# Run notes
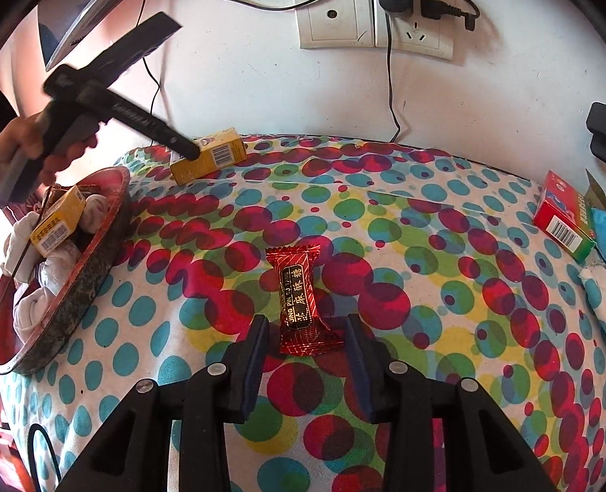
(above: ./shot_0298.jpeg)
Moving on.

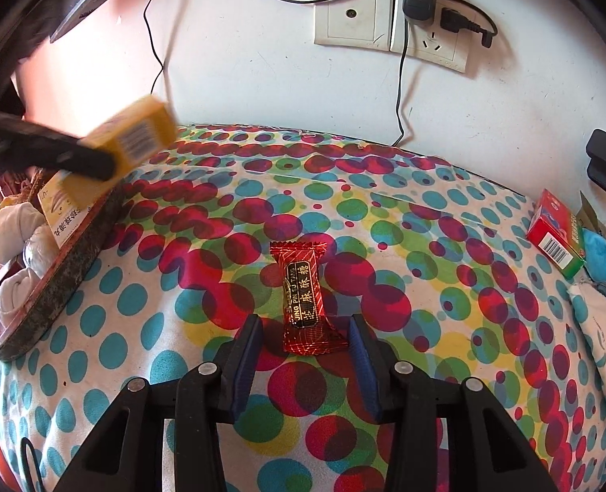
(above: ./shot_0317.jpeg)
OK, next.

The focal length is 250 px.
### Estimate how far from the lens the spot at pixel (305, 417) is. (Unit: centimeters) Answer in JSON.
{"estimate_cm": 9.4}

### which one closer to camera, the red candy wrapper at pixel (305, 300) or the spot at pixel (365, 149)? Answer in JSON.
{"estimate": "red candy wrapper at pixel (305, 300)"}

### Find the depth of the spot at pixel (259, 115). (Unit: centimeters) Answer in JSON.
{"estimate_cm": 30.7}

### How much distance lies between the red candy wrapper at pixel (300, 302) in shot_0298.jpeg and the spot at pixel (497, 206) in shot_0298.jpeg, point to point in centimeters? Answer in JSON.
{"estimate_cm": 20.4}

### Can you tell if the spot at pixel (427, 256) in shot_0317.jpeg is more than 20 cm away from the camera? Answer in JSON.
{"estimate": false}

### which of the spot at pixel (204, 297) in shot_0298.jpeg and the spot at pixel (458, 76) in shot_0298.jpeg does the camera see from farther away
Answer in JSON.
{"estimate": "spot at pixel (458, 76) in shot_0298.jpeg"}

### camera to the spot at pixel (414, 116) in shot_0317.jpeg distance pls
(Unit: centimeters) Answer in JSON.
{"estimate_cm": 23.8}

